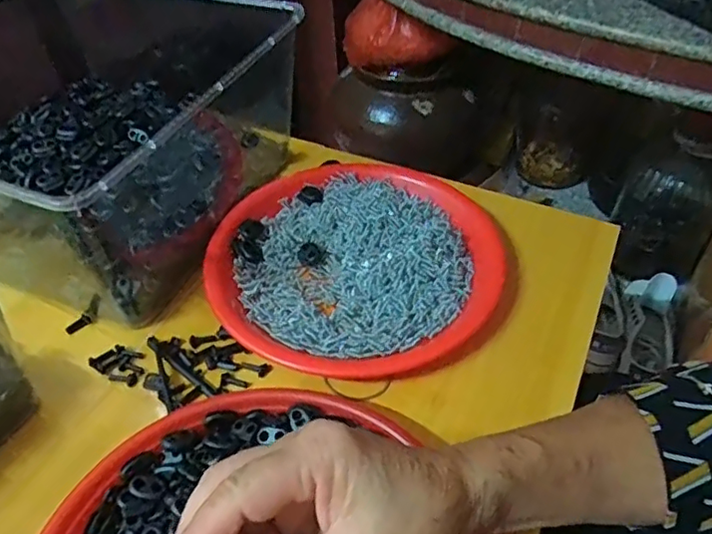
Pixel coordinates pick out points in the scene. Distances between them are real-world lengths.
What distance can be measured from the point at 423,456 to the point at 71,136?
1.332ft

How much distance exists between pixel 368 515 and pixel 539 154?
1.123m

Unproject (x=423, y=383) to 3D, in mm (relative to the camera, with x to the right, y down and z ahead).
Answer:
(46, 79, 398)

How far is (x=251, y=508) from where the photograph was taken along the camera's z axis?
214 millimetres

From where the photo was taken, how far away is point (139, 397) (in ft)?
1.304

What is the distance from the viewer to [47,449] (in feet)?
1.238

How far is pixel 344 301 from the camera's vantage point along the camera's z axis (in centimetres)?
44.1

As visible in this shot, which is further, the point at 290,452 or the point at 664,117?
the point at 664,117

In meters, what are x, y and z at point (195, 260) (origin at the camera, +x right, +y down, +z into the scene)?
(-0.127, -0.005, 0.463)

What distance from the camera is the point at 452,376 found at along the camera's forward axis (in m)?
0.409

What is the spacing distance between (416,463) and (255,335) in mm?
201

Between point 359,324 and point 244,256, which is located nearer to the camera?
point 359,324

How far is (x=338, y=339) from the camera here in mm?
417

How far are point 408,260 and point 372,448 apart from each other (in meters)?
0.231

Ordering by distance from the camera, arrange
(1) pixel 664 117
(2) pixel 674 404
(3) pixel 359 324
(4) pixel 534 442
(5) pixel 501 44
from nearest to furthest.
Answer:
(4) pixel 534 442 < (2) pixel 674 404 < (3) pixel 359 324 < (5) pixel 501 44 < (1) pixel 664 117

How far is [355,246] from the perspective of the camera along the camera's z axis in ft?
1.550

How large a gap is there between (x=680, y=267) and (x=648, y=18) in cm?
61.7

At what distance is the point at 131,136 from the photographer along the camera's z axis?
50.6 cm

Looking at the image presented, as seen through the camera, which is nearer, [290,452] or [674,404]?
[290,452]

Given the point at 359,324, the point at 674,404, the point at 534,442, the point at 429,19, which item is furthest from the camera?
the point at 429,19

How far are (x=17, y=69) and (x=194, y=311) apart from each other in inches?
22.64

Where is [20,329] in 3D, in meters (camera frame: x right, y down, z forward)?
(-0.254, 0.047, 0.444)

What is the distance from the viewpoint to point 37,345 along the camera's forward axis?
43.1 centimetres
